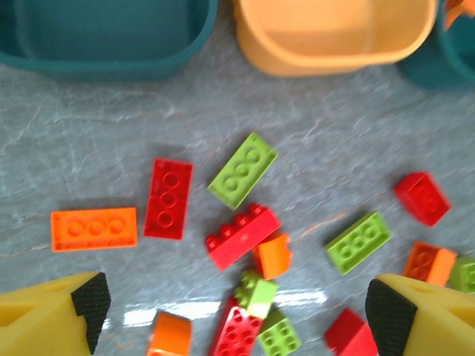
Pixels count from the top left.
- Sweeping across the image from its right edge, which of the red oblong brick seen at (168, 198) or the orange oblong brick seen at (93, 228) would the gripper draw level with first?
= the red oblong brick
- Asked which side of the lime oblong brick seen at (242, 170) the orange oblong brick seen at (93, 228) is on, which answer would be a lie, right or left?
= right
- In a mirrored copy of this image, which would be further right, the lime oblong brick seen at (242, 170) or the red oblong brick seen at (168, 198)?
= the red oblong brick
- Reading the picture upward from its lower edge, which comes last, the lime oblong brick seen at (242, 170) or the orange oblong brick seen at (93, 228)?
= the lime oblong brick
